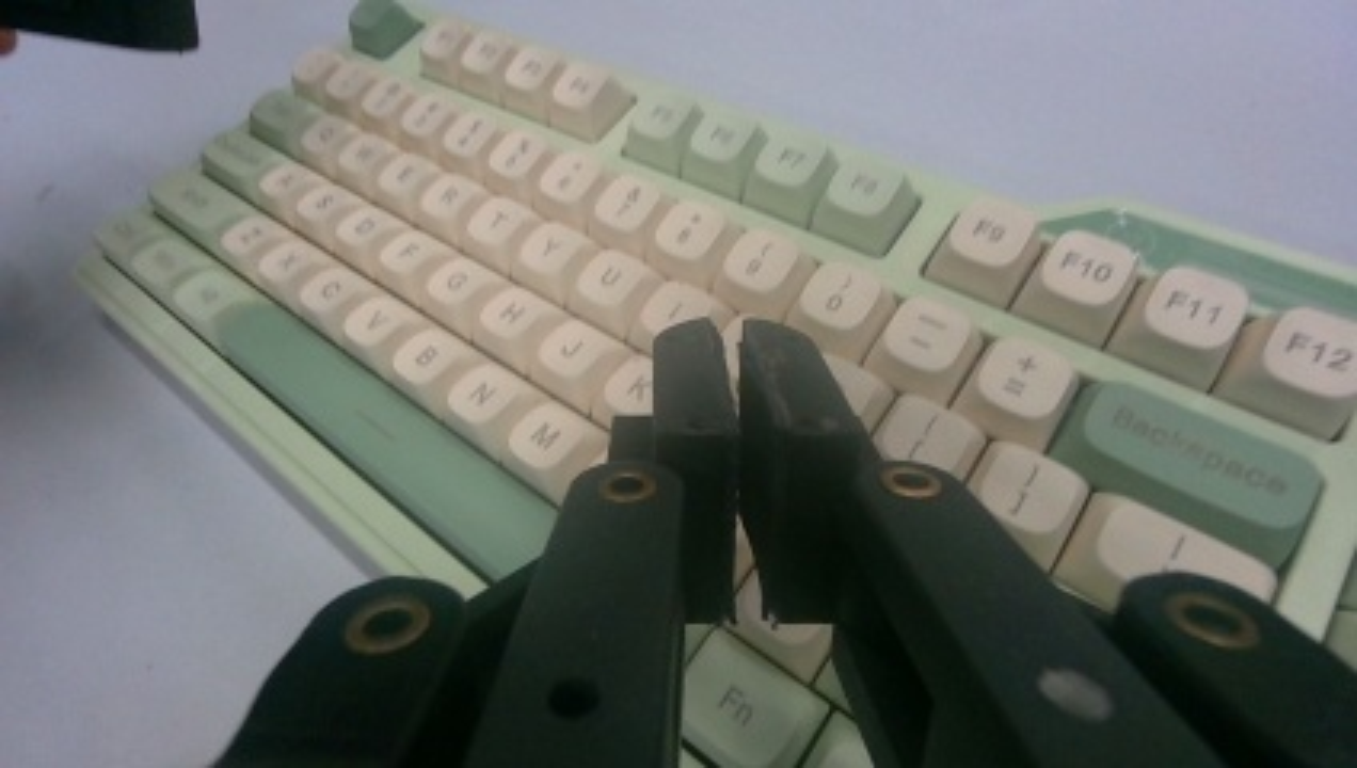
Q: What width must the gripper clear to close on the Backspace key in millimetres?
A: About 17 mm
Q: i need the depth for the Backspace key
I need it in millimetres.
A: About 113 mm
